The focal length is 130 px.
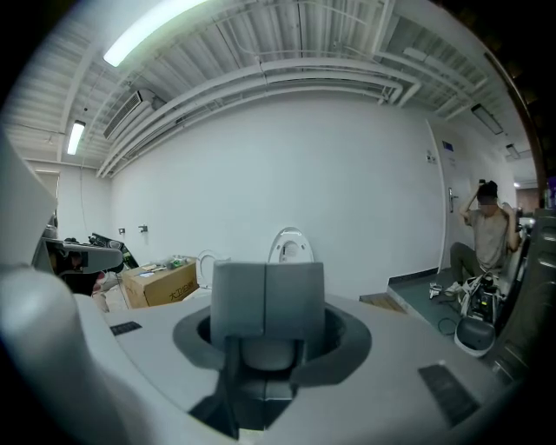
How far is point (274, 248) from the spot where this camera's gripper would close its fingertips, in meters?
1.139

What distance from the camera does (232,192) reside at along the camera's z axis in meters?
1.416

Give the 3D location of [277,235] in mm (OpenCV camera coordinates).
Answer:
(27, 99, 1261)

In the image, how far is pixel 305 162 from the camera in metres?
1.272

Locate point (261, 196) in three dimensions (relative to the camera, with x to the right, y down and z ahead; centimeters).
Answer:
(-14.5, -29.6, 136.5)

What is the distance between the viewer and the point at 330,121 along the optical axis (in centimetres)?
119.9

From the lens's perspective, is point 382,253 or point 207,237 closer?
point 382,253

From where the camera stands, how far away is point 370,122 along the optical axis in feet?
3.679

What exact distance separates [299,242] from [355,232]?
0.606 m

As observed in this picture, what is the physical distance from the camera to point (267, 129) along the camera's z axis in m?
1.318

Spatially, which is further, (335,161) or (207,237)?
(207,237)

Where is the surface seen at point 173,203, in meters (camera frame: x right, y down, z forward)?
(-1.430, -0.298, 1.573)

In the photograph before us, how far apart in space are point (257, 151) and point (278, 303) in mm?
1554

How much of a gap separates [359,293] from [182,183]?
8.566 feet

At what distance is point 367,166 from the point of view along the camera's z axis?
1.165m

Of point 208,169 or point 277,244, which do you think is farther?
point 208,169

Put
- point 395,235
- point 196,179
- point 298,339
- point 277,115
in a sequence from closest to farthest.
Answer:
point 298,339
point 395,235
point 277,115
point 196,179

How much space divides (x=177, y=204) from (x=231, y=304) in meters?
2.015

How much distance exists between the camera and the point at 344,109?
1160mm

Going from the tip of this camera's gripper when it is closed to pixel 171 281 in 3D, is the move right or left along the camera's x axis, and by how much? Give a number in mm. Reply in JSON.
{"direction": "left", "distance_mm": 1011}

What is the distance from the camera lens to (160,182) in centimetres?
161.1

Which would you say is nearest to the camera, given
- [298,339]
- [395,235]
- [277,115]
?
[298,339]

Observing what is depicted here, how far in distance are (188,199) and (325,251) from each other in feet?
5.782

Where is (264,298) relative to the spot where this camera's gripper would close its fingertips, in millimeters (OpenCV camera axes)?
(1, -12, -39)

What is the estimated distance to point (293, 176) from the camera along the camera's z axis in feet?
4.261

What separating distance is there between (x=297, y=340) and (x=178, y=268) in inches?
62.41

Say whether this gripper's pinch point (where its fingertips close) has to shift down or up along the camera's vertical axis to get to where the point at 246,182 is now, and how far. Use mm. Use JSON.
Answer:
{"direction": "up", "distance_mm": 513}
